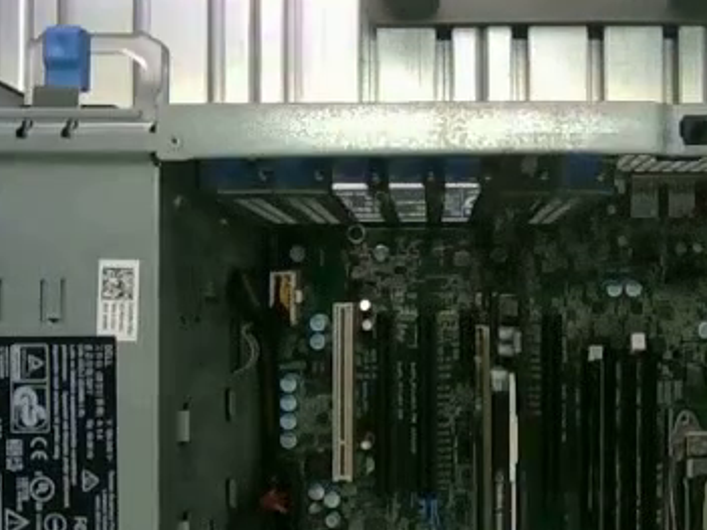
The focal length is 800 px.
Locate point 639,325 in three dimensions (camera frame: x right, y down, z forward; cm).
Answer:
(14.1, 3.0, 38.1)

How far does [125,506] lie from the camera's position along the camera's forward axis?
25.5cm

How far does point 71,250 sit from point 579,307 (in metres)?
0.24

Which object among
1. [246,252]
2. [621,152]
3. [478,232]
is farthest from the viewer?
[478,232]

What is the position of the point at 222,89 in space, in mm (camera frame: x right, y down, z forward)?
(-67, -91, 431)

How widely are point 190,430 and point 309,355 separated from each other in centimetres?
11.3

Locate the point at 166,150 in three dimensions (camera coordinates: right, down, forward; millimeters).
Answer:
(-57, -35, 256)

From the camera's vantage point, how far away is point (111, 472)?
0.26 metres

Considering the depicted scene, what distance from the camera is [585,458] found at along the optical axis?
14.94 inches

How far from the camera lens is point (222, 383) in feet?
1.10

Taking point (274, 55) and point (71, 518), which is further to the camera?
point (274, 55)

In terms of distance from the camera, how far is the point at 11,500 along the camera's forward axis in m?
0.26

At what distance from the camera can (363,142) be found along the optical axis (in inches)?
9.81

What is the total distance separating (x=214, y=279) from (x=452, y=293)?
0.13 metres

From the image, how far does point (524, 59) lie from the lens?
1.372ft

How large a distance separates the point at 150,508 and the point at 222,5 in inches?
10.96

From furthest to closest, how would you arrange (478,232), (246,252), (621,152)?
(478,232) > (246,252) > (621,152)

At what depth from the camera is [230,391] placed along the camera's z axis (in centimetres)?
34.4

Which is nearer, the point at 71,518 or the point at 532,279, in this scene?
the point at 71,518

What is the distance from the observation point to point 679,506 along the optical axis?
371 mm

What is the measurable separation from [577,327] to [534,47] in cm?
14.9

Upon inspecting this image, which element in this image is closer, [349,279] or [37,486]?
[37,486]

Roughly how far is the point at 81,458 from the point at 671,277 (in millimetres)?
278
